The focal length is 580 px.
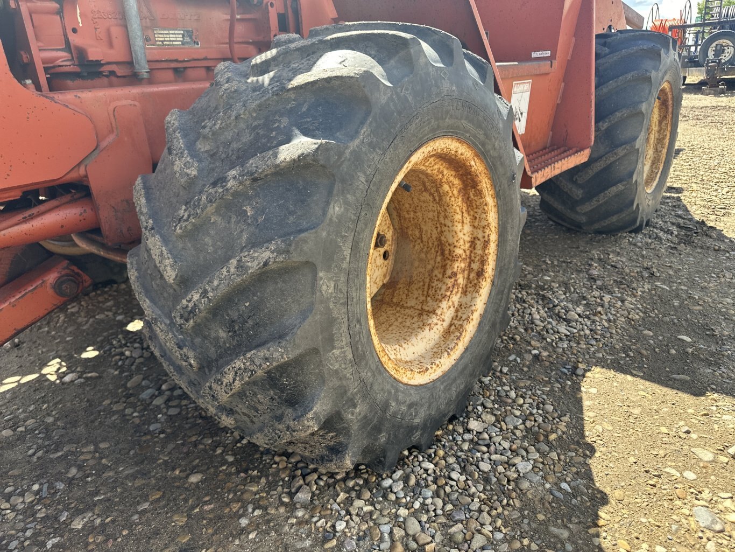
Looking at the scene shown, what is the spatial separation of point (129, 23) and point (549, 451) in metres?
2.16

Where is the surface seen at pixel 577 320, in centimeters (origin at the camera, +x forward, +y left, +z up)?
(323, -117, -25)

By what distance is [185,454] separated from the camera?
219 cm

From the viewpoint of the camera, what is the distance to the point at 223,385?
1.55m

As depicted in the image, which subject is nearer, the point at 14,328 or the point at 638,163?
the point at 14,328

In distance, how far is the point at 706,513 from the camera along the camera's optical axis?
1956mm

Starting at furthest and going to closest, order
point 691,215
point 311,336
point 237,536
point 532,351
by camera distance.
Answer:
point 691,215, point 532,351, point 237,536, point 311,336

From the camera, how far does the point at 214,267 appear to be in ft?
4.95

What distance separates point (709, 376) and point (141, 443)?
8.31 feet

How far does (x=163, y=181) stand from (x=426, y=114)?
81 cm

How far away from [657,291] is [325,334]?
2.78 meters

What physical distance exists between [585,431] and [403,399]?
909 mm

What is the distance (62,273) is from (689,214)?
185 inches

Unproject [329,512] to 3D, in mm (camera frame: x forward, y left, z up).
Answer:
(1916, 127, -779)

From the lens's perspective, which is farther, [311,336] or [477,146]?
[477,146]

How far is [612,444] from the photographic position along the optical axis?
90.0 inches

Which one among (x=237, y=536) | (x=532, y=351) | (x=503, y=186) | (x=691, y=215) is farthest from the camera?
(x=691, y=215)

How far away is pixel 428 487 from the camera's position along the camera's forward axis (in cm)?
204

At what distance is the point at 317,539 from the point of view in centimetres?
182

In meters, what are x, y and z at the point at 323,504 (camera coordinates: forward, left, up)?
(1.95, 0.15, -0.76)

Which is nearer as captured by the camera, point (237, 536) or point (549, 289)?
point (237, 536)

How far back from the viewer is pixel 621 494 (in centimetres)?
204

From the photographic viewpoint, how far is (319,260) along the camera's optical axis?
59.2 inches
